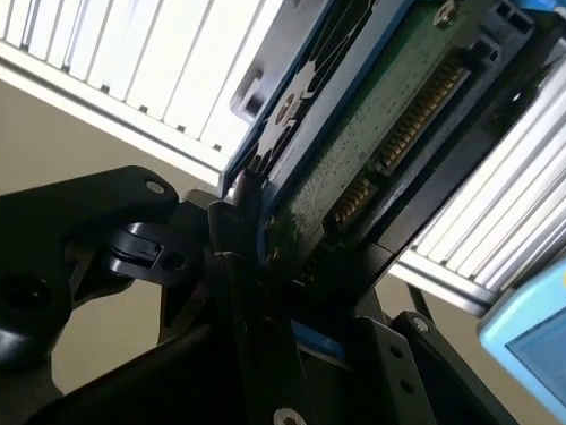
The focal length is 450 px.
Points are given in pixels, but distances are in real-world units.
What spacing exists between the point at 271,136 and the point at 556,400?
1.838ft

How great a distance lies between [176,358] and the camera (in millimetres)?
76

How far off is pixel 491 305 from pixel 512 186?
0.493 ft

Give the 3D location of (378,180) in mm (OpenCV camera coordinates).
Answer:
(21, -7, 101)

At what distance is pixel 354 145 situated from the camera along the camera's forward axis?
10.9cm

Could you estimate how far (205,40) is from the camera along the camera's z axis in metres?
0.412

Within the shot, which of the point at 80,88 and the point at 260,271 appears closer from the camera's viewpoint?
the point at 260,271

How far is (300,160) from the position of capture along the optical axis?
12.5 centimetres

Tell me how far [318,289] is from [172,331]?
0.036 meters

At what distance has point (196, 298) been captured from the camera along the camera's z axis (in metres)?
0.100

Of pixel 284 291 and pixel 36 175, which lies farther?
pixel 36 175

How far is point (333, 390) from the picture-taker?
9.0cm

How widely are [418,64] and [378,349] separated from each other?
0.062 meters

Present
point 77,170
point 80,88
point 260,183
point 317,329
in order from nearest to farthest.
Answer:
1. point 317,329
2. point 260,183
3. point 80,88
4. point 77,170

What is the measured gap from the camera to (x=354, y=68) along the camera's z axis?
0.118 meters

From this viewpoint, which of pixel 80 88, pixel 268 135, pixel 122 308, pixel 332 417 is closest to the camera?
pixel 332 417

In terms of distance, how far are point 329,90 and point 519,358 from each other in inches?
19.63

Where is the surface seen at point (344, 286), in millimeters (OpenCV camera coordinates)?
(15, 18, 109)

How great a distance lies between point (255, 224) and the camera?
0.415ft

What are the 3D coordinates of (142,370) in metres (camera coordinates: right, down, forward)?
(-0.023, 0.025, 0.070)

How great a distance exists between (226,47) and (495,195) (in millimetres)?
303

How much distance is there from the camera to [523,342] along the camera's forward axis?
49.8 centimetres
